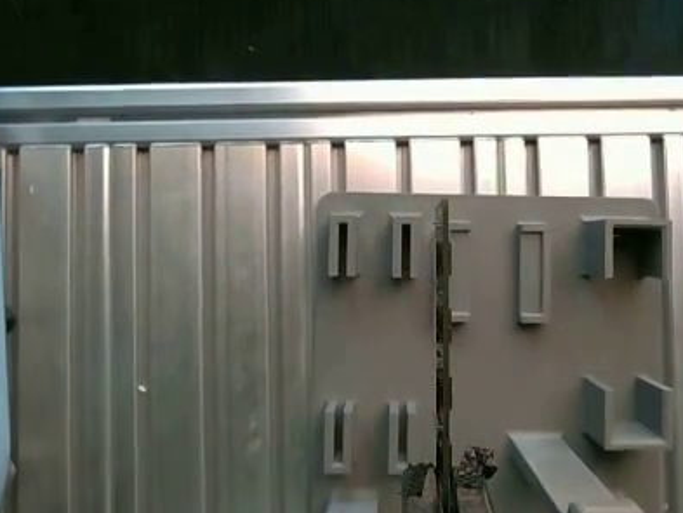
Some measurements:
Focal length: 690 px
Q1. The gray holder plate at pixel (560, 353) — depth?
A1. 40.6 centimeters

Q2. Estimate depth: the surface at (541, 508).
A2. 40.9 centimeters

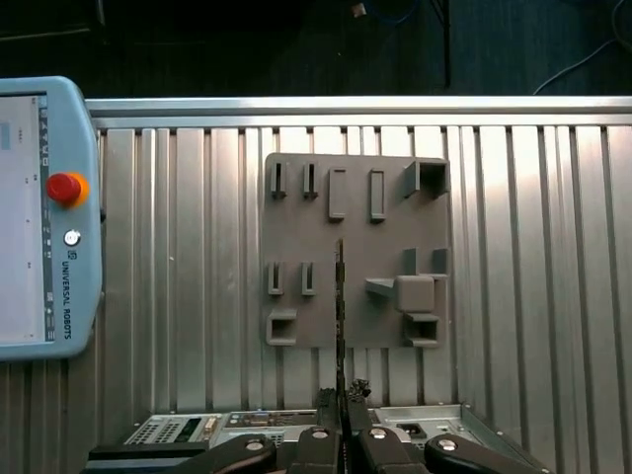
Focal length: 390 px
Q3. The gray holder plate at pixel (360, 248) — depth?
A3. 44.1 centimeters

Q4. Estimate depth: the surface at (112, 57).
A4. 128.5 centimeters

